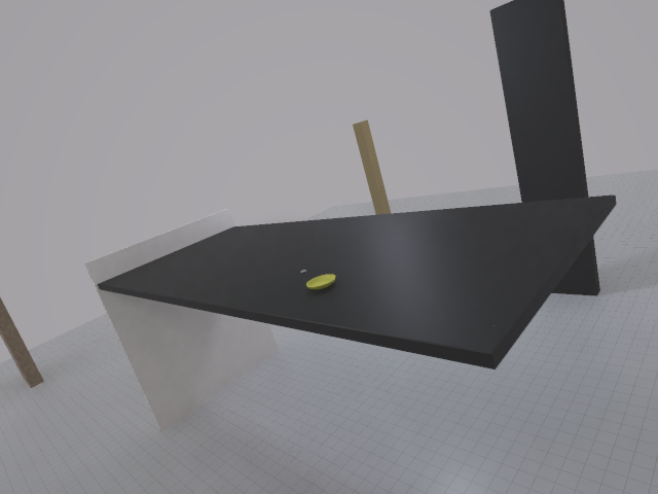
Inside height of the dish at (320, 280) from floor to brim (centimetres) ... 1
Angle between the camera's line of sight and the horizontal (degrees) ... 15
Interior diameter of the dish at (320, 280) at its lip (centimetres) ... 8
